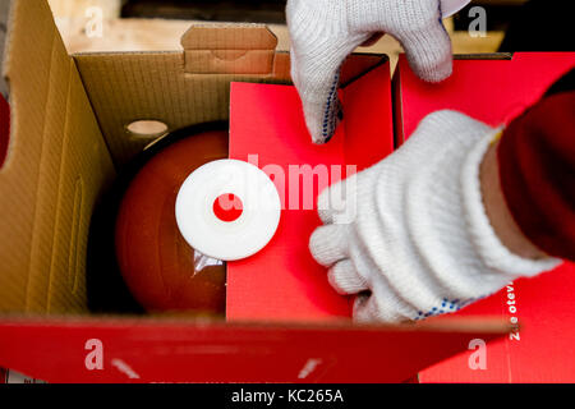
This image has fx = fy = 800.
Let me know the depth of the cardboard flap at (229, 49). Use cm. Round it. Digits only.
75

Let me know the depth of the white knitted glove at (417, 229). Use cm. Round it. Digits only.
57

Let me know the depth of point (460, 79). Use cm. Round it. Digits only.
73

